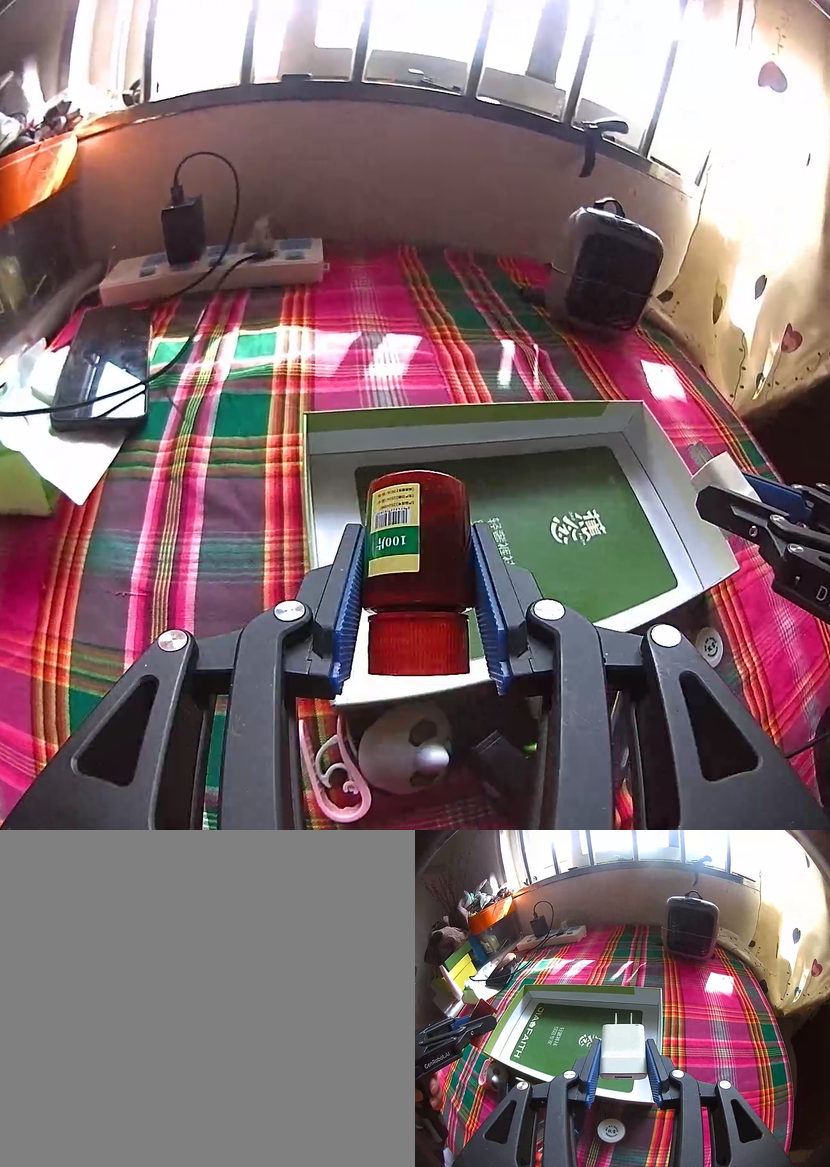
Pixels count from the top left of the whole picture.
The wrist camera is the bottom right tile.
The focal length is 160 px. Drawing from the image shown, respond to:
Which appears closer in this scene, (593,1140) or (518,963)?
(593,1140)

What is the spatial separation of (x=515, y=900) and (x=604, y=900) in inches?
16.34

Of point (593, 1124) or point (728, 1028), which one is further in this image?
point (728, 1028)

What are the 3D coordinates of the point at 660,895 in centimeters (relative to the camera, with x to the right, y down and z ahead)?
(11.6, -31.9, 38.4)

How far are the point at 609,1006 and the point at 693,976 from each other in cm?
16.9

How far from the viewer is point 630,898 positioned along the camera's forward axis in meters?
0.410

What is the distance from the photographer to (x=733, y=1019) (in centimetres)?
20.6

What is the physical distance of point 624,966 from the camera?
0.314 m

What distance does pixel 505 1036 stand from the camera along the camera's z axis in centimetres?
21.0

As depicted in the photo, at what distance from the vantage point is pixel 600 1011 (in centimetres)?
23.9

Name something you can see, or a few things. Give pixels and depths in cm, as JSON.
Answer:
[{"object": "green card", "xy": [559, 1035], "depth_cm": 21.6}, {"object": "plaid cloth", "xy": [713, 1027], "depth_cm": 20.2}, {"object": "white disc", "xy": [610, 1130], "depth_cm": 11.7}, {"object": "white charger", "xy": [622, 1050], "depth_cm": 10.7}, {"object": "heater", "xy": [691, 927], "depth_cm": 26.4}]

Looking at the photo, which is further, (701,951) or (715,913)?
(701,951)

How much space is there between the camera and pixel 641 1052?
0.345ft

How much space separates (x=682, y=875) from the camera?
31.8 centimetres

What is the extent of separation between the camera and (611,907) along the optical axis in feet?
1.458

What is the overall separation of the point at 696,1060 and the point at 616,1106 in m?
0.109

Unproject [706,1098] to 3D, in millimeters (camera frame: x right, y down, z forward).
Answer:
(43, 48, 61)

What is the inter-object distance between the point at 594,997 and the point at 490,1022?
155 mm
